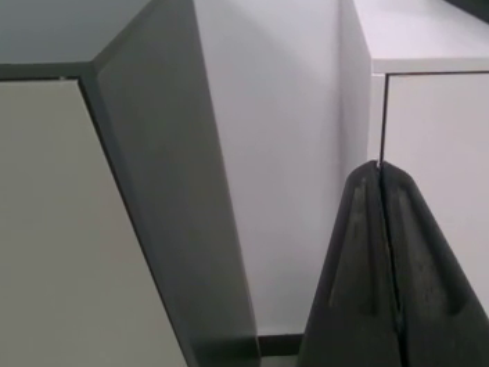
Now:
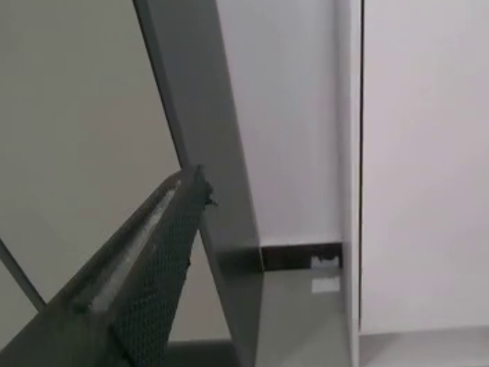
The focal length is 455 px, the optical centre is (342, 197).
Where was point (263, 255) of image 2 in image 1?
[261, 343]
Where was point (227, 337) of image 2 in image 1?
out of view
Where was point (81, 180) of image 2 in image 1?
[70, 349]
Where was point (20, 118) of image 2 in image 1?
[2, 304]
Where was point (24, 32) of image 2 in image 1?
[5, 239]
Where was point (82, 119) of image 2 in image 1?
[70, 304]
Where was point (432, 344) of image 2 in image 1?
out of view
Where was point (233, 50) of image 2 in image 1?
[232, 167]
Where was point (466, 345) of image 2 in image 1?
out of view
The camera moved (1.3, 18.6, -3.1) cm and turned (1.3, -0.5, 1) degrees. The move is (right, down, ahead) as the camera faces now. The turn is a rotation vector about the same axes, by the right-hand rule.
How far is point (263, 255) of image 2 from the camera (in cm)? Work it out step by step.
Same point in image 1: (261, 343)
Lens distortion: small
Corrected for the turn = (261, 343) rotated by (-1.3, 0.5, -1) degrees = (267, 356)
Shift in y = 356 - 255 = 101 px
Pixels from centre = 356 - 197 = 159 px
Depth = (focal length * move down - pixels from centre * move ahead) / shift = (455 * 18.6 - 159 * (-3.1)) / 101 = (8463 - (-492.9)) / 101 = 8955.9 / 101 = 88.7 cm
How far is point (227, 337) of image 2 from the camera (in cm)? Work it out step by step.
Same point in image 1: out of view, so can't triangulate
Estimated depth ~ 67.2 cm
